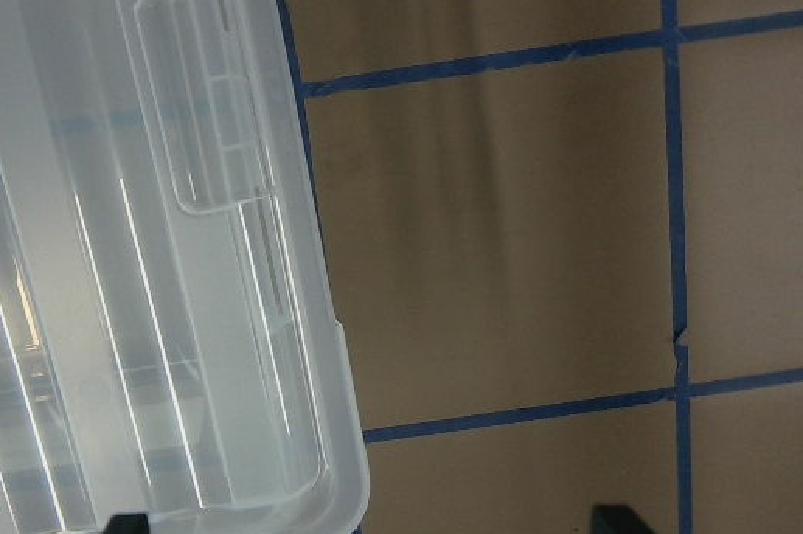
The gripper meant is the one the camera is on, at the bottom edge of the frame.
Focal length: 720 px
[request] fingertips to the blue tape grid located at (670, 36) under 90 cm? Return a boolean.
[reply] true
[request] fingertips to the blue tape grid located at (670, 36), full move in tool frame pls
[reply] right by 21.2 cm / up by 16.8 cm / forward by 31.3 cm
